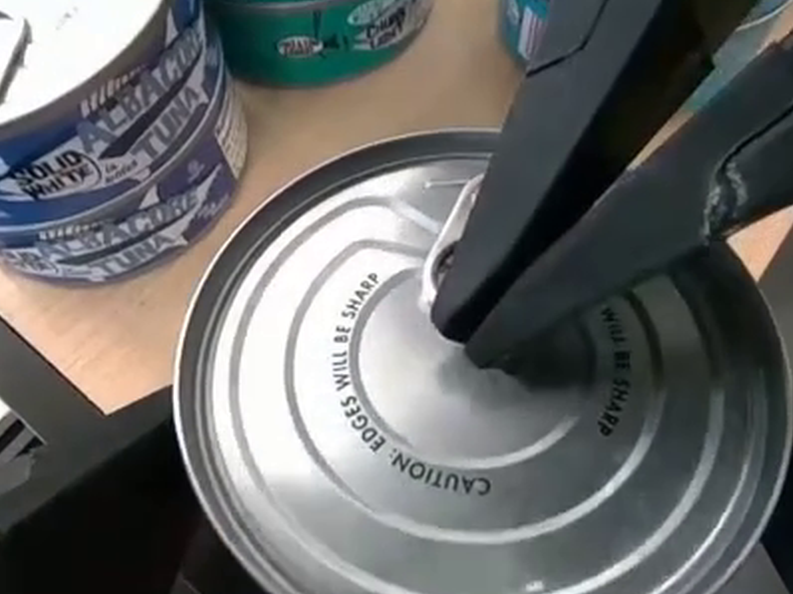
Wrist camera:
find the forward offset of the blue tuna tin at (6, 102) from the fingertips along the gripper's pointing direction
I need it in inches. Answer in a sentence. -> Counting only the direction the gripper points, the blue tuna tin at (6, 102) is ahead of the jaw tips by 1.3 inches.
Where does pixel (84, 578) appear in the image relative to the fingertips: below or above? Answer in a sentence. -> Pixel (84, 578) appears below the fingertips in the image.
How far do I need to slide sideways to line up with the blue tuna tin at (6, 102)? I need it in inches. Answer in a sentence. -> To line the gripper up with the blue tuna tin at (6, 102), it needs to move 3.5 inches left.
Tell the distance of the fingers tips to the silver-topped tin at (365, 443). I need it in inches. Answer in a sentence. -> Distance from the claw tips to the silver-topped tin at (365, 443) is estimated at 1.1 inches.
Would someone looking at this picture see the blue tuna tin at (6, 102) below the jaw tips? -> No.
